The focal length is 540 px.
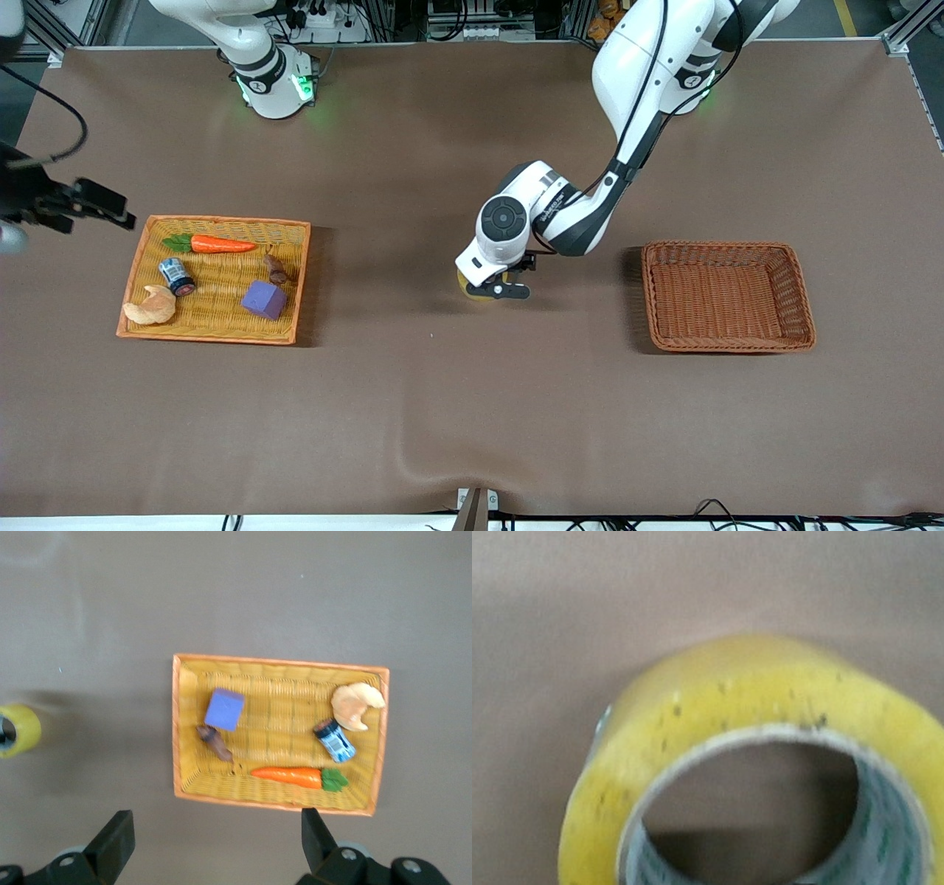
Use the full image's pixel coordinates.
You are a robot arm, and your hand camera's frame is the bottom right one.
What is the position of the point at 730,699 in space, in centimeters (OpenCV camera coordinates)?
(0.5, -0.2, 11.8)

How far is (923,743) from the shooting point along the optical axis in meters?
0.122

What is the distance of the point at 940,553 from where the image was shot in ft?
0.540

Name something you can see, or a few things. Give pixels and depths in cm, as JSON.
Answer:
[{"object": "yellow tape roll", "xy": [597, 842], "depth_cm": 12.6}]

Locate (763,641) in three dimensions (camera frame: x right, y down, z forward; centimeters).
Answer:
(1.6, -1.9, 15.8)

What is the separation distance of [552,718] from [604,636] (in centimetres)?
3.1

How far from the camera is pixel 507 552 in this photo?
0.156 m

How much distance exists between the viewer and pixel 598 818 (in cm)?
12.4

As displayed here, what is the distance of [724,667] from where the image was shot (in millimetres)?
127

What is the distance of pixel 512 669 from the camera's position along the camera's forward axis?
16.5 cm

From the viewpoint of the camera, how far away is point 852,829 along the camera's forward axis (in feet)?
0.602

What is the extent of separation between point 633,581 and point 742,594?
3.3cm

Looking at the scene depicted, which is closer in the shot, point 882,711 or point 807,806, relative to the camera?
point 882,711

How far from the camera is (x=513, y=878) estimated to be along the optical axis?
0.185m

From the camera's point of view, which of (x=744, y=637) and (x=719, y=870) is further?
(x=719, y=870)

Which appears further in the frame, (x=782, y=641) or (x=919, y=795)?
(x=782, y=641)

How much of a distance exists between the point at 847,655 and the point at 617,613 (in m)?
0.072
